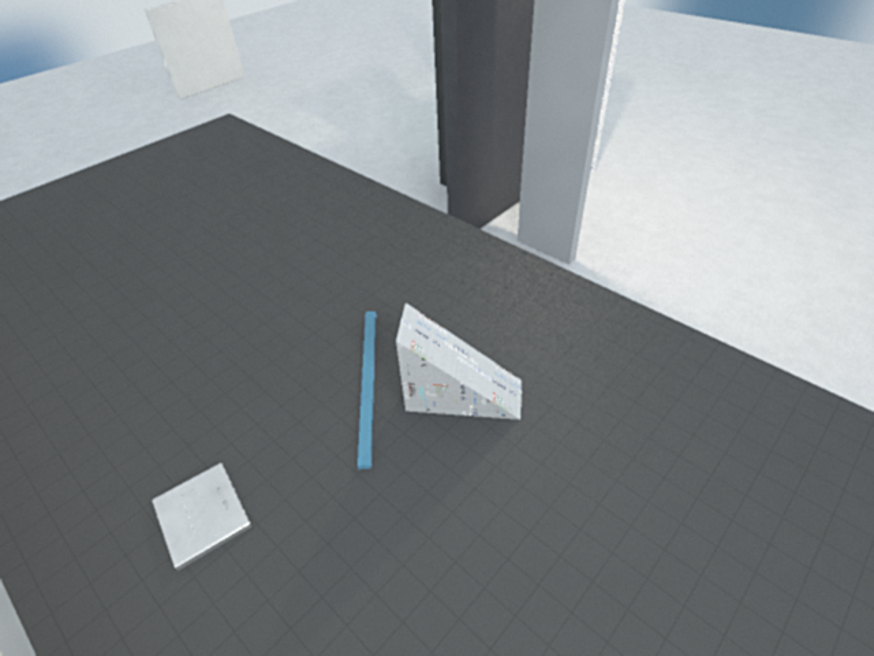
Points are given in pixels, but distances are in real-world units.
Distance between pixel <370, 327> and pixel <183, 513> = 38.0 centimetres
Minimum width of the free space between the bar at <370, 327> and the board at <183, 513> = 14.5 centimetres
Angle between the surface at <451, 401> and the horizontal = 90 deg
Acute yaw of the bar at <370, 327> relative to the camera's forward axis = 1 deg
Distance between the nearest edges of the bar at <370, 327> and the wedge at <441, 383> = 4.8 centimetres
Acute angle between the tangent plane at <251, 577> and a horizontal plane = 0 deg
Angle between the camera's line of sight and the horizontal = 44 deg
